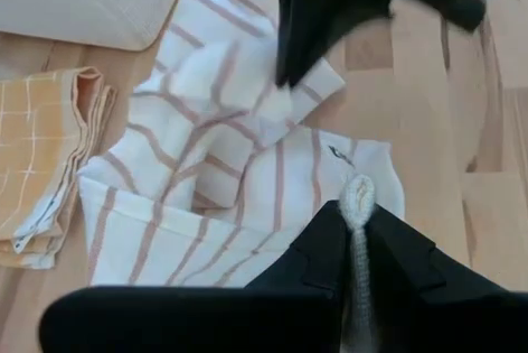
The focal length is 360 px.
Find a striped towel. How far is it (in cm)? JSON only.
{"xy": [217, 177], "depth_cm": 27.4}
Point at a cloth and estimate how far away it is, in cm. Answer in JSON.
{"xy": [24, 123], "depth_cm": 36.7}
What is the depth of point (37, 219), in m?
0.307
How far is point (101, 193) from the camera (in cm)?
22.8
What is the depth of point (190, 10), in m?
0.249
